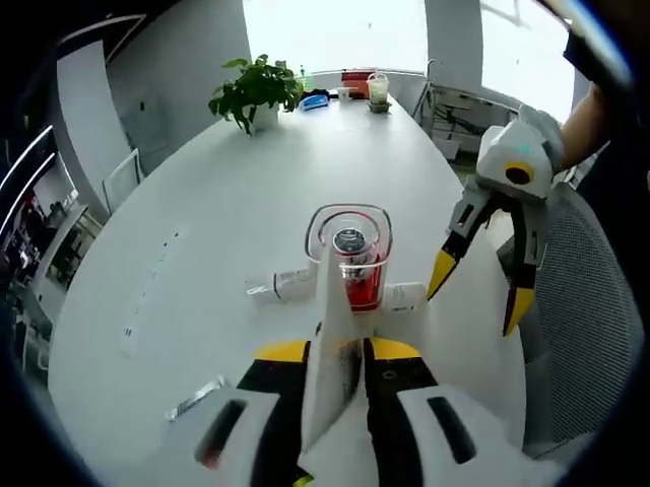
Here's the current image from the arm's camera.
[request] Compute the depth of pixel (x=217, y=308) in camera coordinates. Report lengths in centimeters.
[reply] 25.5 cm
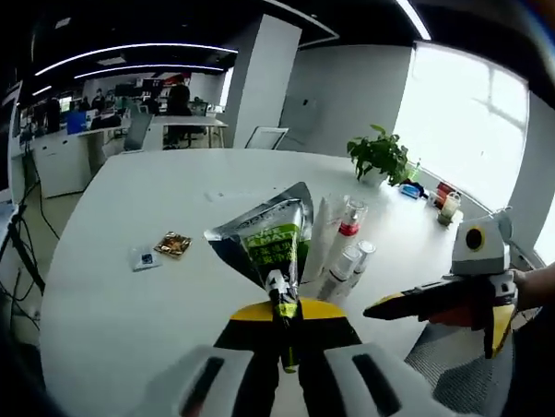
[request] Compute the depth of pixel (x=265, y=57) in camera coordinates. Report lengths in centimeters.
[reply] 223.2 cm
